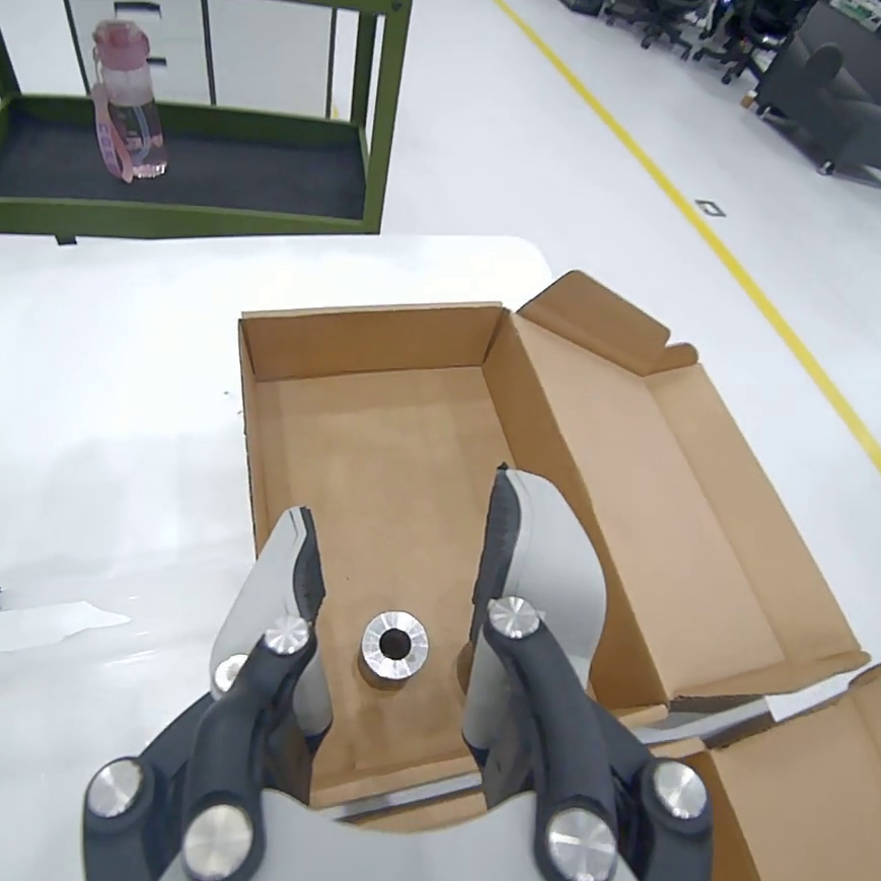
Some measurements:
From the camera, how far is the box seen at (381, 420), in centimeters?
Approximately 39.9 cm.
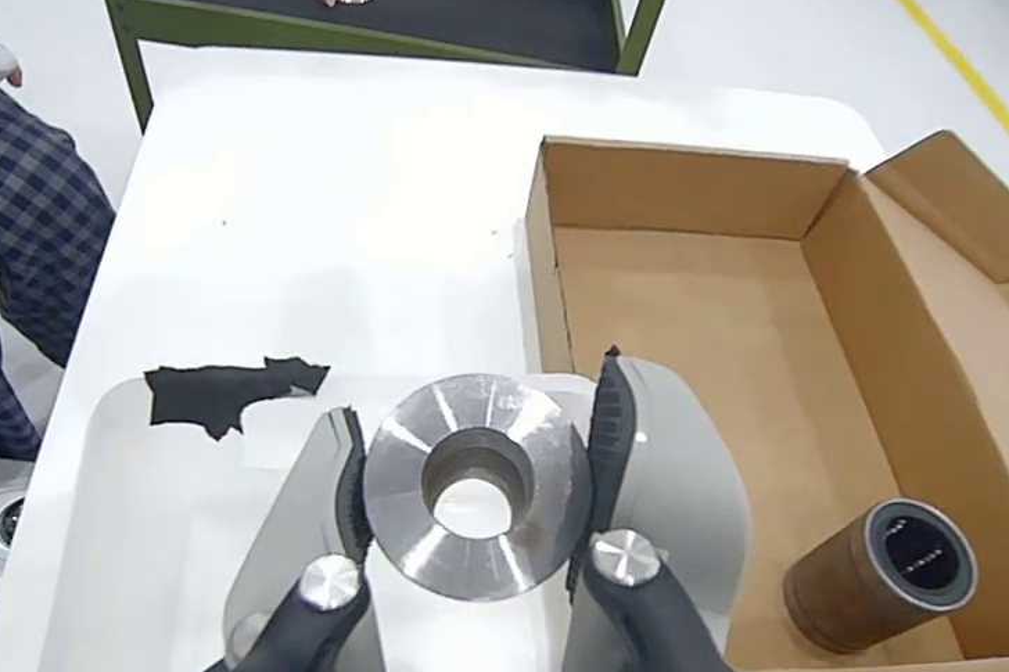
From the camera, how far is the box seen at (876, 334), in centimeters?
Approximately 39.6 cm.
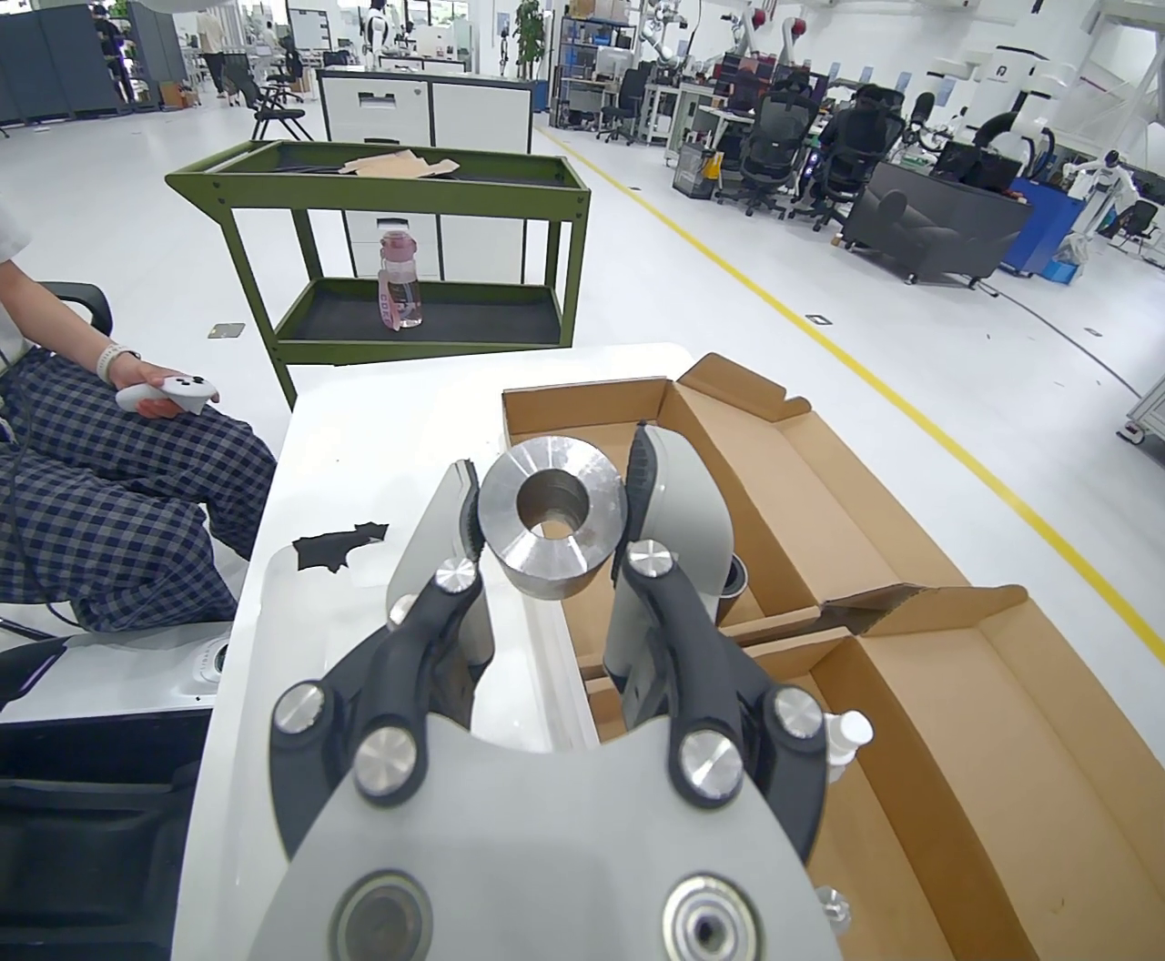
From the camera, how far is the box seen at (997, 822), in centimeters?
Approximately 23.6 cm.
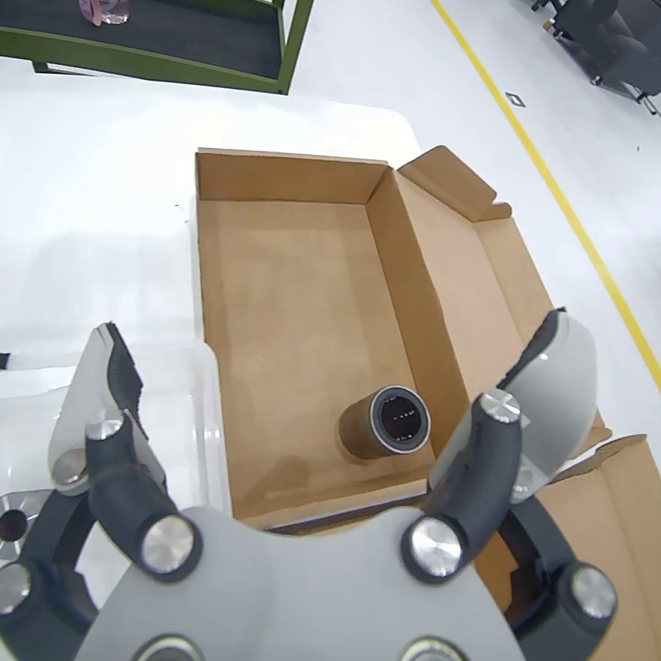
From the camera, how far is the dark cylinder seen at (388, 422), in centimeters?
Approximately 28.8 cm.
